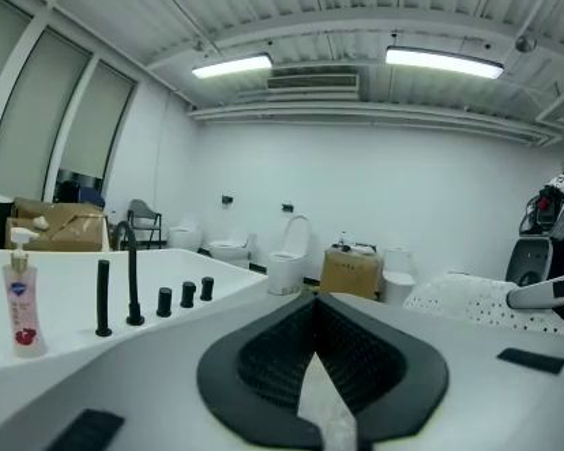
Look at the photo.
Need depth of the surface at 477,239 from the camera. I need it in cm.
About 216.8 centimetres from the camera.

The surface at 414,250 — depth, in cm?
Approximately 252.0 centimetres.

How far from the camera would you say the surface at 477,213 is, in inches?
The depth is 84.8 inches.

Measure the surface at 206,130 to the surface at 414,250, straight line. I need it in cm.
They're about 437.4 centimetres apart.

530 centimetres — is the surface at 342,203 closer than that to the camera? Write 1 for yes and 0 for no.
1

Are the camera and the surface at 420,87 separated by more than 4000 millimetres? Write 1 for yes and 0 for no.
0

